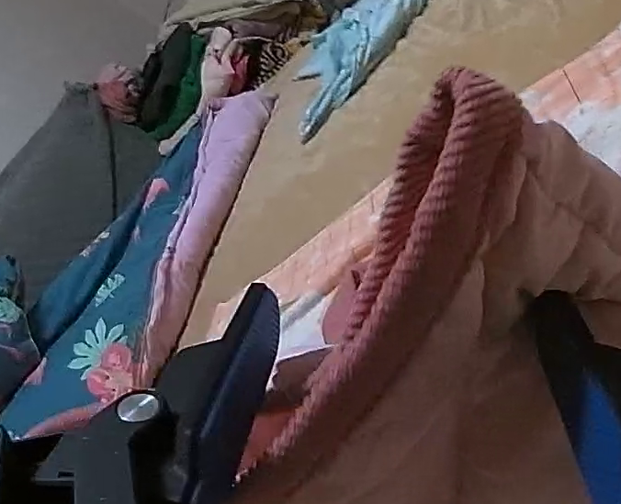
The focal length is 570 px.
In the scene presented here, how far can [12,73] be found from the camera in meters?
2.273

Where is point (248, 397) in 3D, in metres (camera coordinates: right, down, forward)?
(-0.012, 0.026, 0.099)

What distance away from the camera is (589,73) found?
18.71 inches

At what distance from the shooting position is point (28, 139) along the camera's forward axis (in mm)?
2206

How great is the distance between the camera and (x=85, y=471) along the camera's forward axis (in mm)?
70

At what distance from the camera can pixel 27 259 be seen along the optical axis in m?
1.764

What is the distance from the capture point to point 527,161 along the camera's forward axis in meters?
0.091

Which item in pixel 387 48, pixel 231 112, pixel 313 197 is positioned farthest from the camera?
pixel 231 112

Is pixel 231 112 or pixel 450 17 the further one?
pixel 231 112

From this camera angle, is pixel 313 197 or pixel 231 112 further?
pixel 231 112

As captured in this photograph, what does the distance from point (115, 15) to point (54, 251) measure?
167.4cm

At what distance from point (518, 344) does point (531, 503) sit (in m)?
0.038

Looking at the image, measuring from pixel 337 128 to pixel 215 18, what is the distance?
4.797 feet

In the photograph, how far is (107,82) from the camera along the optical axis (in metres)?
2.225

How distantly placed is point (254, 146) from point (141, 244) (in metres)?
0.446

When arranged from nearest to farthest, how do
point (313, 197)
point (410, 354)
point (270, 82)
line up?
point (410, 354), point (313, 197), point (270, 82)

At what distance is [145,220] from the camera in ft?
4.443

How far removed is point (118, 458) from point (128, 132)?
7.820 feet

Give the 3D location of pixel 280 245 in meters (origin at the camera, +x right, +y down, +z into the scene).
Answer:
(-0.050, -0.010, 0.949)

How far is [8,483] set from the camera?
0.232 feet

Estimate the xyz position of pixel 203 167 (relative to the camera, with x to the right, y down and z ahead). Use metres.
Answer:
(-0.287, -0.216, 1.470)

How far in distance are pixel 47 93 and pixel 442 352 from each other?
269.7 centimetres

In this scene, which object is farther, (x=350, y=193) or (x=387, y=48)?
(x=387, y=48)
